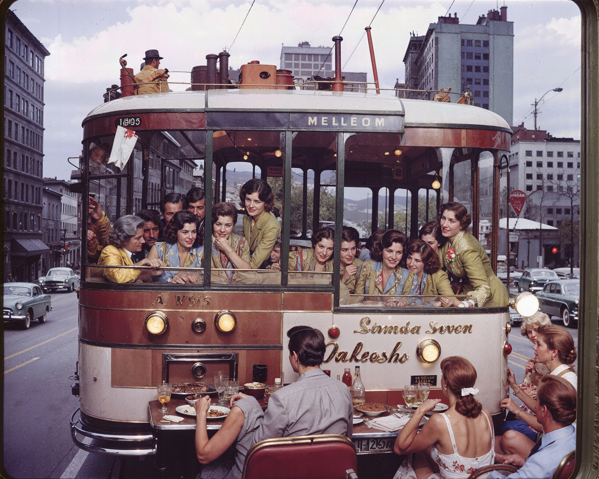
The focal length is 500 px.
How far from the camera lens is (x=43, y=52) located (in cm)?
541

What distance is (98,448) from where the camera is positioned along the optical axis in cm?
411

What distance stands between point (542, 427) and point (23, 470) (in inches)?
211

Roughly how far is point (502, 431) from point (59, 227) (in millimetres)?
40875

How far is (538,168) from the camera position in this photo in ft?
52.7

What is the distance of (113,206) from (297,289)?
2697 millimetres

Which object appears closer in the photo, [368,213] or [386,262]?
[386,262]

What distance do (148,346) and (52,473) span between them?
240 centimetres

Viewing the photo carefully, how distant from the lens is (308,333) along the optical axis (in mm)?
3338

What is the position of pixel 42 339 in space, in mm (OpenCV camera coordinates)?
(-7574, 2942, 14688)

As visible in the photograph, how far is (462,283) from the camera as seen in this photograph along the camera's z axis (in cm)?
507

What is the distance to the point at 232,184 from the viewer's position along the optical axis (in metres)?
5.62

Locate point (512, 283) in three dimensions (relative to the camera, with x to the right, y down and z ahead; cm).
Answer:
(1104, 229, 2575)

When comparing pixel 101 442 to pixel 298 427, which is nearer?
pixel 298 427

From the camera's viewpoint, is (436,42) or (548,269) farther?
(548,269)

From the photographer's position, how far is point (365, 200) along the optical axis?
6609mm

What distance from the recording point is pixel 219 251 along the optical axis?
4500mm

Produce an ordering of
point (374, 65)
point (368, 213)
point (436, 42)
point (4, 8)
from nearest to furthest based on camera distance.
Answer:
point (4, 8)
point (374, 65)
point (368, 213)
point (436, 42)

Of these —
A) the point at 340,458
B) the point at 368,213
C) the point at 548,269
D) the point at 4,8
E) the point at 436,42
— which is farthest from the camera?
the point at 548,269

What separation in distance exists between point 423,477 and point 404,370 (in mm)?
936

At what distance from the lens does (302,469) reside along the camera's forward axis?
2.78 metres

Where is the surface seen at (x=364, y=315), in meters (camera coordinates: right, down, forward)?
(0.57, 0.66, 4.34)

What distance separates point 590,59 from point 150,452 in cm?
446
